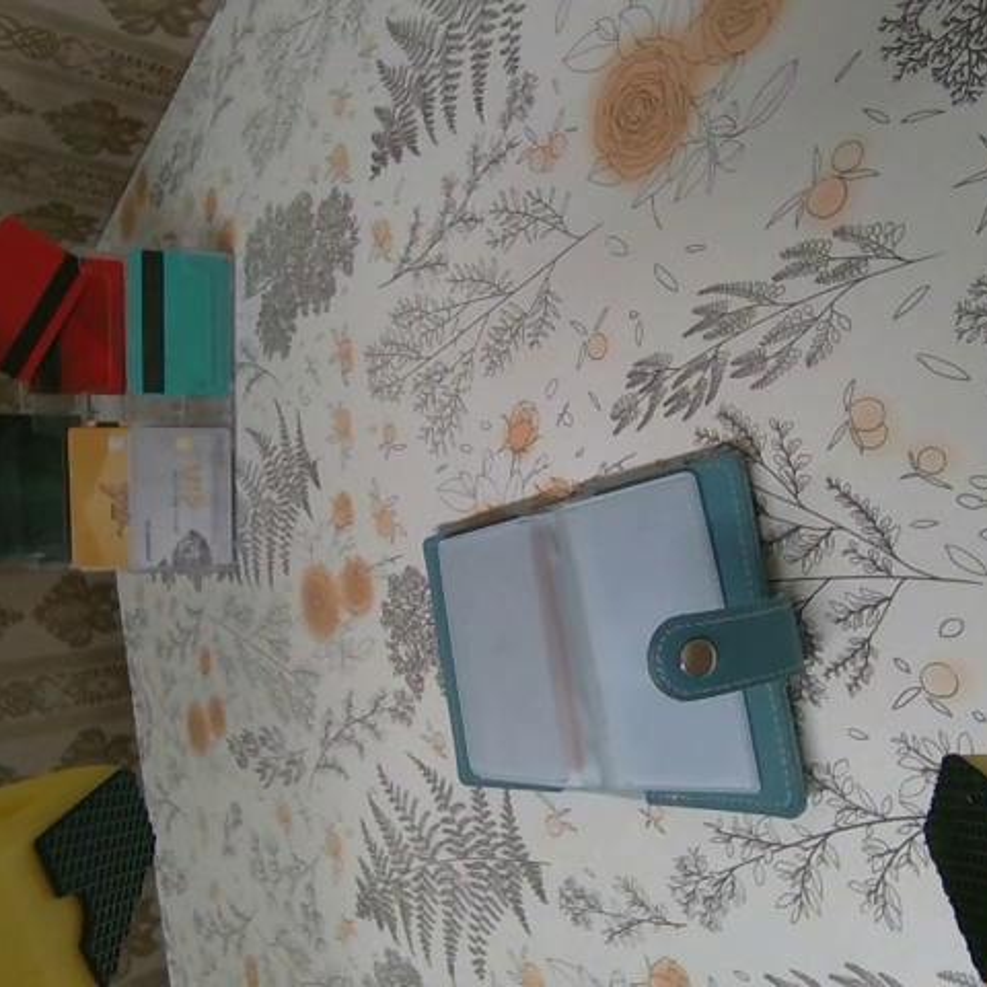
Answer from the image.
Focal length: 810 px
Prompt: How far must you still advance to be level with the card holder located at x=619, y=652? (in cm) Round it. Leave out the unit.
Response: 14

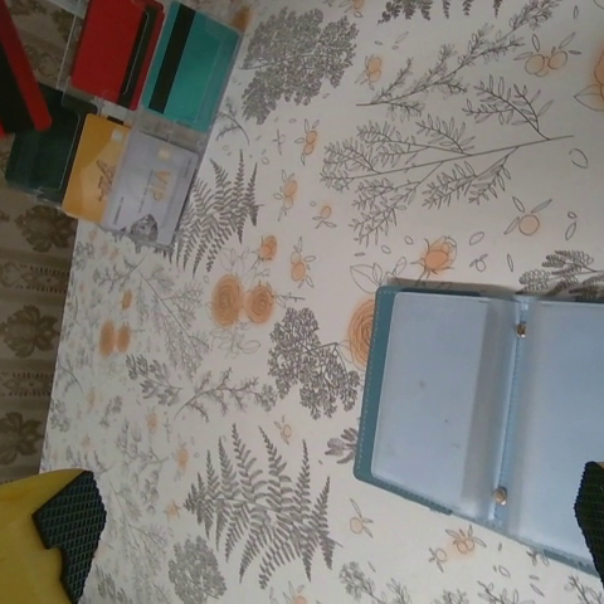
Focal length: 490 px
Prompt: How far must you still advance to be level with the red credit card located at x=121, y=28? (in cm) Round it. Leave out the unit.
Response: 40

